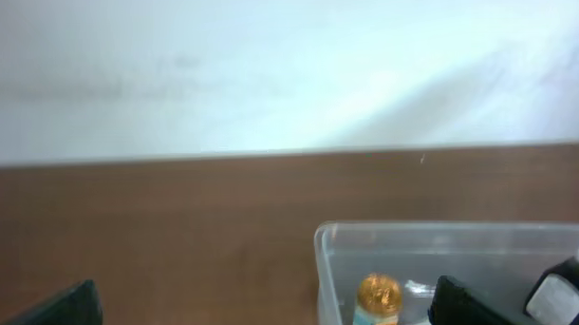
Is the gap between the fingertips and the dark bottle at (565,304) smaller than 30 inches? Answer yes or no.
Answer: Yes
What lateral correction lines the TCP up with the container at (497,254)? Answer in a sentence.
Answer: Lining my fingers up with the container at (497,254) takes a sideways move of 23.1 centimeters right.
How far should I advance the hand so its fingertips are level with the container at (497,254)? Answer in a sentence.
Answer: Looking down the gripper's axis, the fingertips are behind the container at (497,254) by 20.5 centimeters.
